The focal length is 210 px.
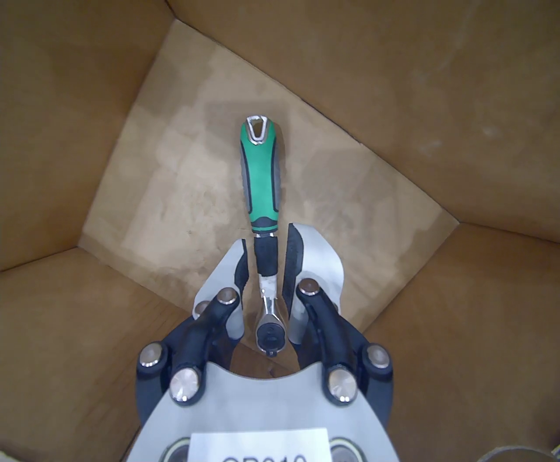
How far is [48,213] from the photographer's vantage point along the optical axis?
153mm

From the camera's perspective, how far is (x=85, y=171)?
0.17 meters

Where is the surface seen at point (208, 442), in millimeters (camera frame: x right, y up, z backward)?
(-14, -49, -47)

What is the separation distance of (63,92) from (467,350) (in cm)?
29.3

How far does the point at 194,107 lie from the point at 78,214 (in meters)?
0.14

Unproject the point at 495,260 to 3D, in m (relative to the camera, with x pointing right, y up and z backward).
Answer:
(0.160, -0.020, -0.137)

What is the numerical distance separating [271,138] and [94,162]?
0.14m

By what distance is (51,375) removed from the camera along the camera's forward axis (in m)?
0.12

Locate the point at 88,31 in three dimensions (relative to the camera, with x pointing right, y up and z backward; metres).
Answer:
(-0.100, 0.112, -0.104)

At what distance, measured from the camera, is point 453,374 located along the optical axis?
0.412 ft

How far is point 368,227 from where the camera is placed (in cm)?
19.1

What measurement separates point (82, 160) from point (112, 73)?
67 mm

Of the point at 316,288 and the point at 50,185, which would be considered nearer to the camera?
the point at 316,288

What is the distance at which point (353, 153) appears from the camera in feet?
0.57

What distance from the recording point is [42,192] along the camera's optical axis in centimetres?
13.9

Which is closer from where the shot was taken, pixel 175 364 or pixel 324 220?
pixel 175 364

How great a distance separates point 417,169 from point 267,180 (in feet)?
0.37

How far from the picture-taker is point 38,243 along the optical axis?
158 millimetres

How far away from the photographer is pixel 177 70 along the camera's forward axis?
0.539 ft

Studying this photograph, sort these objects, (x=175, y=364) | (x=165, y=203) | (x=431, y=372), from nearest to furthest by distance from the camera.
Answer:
(x=175, y=364)
(x=431, y=372)
(x=165, y=203)

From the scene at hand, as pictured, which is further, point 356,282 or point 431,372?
point 356,282

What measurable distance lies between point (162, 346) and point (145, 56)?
0.649ft

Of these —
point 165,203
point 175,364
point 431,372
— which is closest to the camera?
point 175,364
